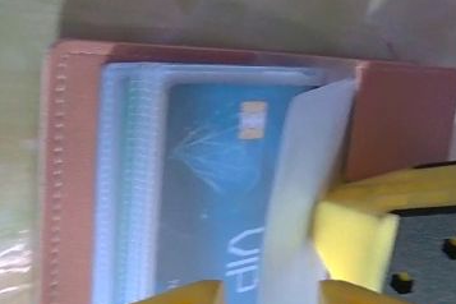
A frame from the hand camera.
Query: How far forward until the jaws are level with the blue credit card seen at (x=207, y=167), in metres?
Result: Around 0.044 m.
